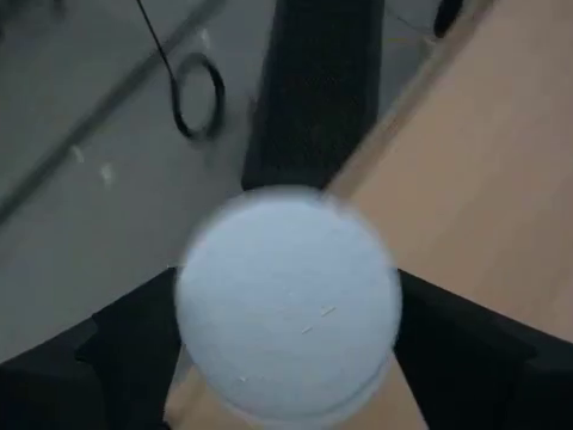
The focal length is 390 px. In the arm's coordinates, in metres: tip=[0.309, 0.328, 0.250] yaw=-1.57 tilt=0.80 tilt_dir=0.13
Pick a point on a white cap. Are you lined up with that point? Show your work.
White cap: at (221, 370)
Spot straight below the gripper: (283, 286)
Error right in the image ~ -0.013 m
Error up in the image ~ -0.024 m
Image right, in the arm's axes = (cos(yaw), sin(yaw)) = (cos(-1.57), sin(-1.57)) = (0.001, -1.000)
Image up, in the arm's axes = (-sin(yaw), cos(yaw)) = (1.000, 0.001)
Move = error right * image right + error up * image up = -0.013 * (0.001, -1.000) + (-0.024) * (1.000, 0.001) = (-0.024, 0.013) m
New position = tip + move = (0.309, 0.328) + (-0.024, 0.013) = (0.285, 0.341) m
Distance to move = sqrt((-0.024)**2 + 0.013**2) = 0.027 m
Lined up (within 0.02 m)? 0.027 >= 0.02, so no
